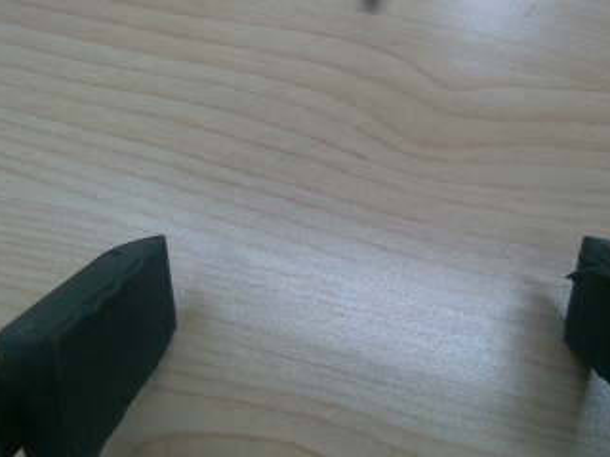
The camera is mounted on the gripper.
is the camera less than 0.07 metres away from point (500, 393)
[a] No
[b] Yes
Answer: [a]
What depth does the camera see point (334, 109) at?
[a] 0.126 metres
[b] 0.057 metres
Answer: [a]
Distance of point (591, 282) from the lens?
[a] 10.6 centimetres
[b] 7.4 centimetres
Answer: [b]
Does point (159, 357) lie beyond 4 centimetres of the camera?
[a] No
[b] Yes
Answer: [b]
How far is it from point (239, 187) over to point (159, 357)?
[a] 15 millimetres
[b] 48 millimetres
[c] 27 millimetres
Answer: [b]
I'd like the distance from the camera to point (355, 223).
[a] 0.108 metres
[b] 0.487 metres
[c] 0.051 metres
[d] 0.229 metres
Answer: [a]
